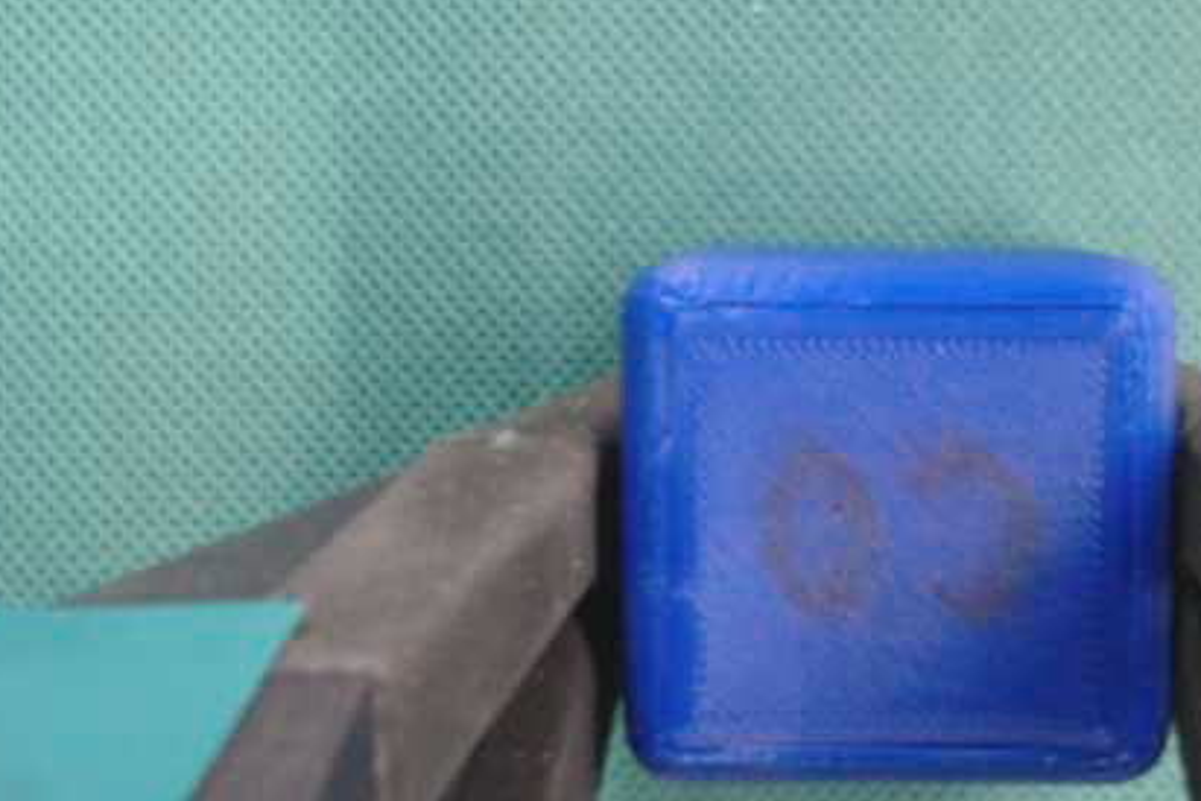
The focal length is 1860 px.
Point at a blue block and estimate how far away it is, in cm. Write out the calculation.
Position in the image: (895, 524)
Edges: (623, 515), (1170, 515)
Span in pixels = 1170 - 623 = 547 px
True span ~ 3.8 cm
Distance = focal length * true span / span in pixels = 1860 * 3.8 / 547 = 12.9 cm
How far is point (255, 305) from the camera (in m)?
0.170
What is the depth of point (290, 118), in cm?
16.9
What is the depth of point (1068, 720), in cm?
12.9
